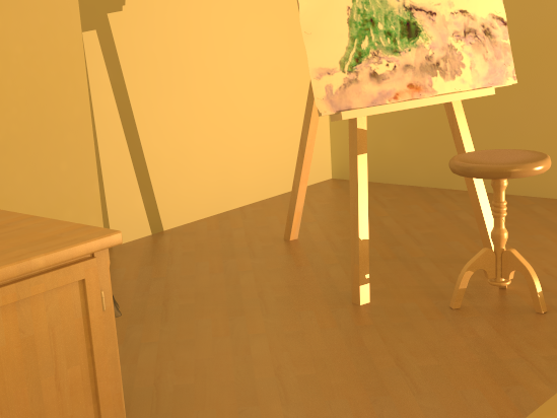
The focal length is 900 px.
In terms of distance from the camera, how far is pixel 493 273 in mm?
3391

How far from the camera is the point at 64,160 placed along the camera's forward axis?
8.49 feet

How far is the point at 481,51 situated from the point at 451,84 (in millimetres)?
227

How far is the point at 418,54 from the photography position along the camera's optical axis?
11.9 ft

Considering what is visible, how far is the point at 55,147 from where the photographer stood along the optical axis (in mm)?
2559

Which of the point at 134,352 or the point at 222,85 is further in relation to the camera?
the point at 222,85

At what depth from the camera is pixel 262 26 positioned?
5.28 metres

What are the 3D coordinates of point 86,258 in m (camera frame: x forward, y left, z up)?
(1.83, 0.40, -0.10)

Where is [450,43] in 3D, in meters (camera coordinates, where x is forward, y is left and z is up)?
(3.71, -0.69, 0.67)

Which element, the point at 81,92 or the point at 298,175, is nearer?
the point at 81,92

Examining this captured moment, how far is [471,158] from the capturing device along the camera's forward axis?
11.1 ft

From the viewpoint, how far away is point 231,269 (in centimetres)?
406

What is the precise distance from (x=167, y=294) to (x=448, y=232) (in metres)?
1.48

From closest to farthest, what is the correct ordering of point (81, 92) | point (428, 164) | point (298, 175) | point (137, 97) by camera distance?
point (81, 92), point (298, 175), point (137, 97), point (428, 164)

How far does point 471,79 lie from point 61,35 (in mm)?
1857

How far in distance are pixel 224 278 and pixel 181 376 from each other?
1058 mm

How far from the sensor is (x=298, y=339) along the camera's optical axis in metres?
3.17

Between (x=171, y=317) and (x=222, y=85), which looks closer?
(x=171, y=317)

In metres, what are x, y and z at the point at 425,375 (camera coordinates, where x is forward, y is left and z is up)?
(2.82, -0.45, -0.52)

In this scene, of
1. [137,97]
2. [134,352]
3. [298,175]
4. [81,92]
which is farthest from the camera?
[137,97]

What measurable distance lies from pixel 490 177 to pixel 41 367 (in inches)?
74.8

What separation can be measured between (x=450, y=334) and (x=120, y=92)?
2197mm

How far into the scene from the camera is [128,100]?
4.56m
